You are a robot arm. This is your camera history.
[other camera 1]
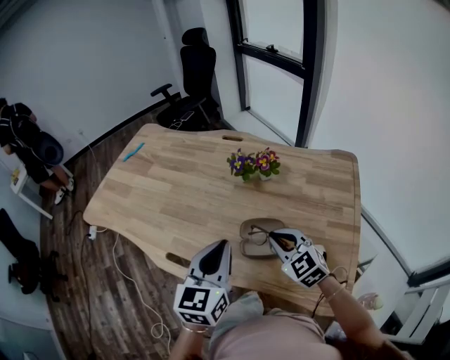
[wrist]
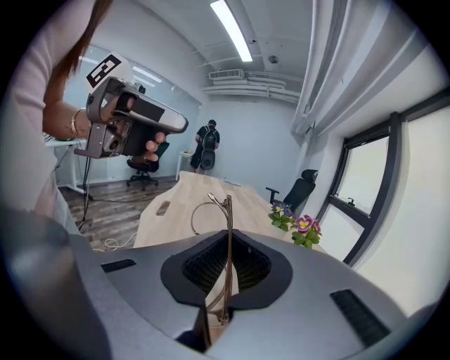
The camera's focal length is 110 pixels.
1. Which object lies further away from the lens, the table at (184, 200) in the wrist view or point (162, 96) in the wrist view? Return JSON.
{"answer": "point (162, 96) in the wrist view"}
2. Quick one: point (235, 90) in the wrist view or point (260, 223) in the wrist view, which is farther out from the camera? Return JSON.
{"answer": "point (235, 90) in the wrist view"}
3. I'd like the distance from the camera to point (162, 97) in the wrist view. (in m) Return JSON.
{"answer_m": 1.90}
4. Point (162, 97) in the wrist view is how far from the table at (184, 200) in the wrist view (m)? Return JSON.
{"answer_m": 2.81}
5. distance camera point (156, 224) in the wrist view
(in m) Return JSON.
{"answer_m": 0.28}
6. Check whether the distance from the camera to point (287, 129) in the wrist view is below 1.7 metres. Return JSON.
{"answer": false}
